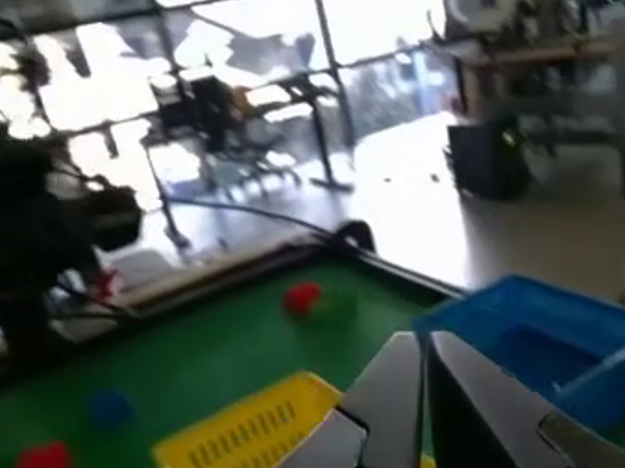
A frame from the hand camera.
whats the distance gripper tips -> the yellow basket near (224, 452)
about 300 mm

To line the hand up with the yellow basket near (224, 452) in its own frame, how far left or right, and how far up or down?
left by 107 mm / down by 182 mm

